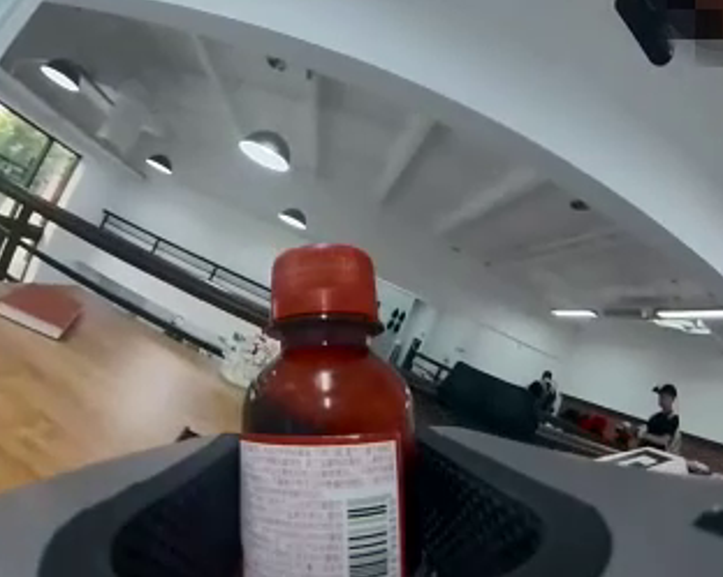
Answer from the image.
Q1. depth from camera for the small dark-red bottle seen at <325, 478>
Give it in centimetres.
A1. 7.5 cm.

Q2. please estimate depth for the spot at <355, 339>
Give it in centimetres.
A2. 9.1 cm.

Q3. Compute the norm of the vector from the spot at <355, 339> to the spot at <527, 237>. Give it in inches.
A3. 217.5 in.

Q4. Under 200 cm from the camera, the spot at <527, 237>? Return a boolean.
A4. False

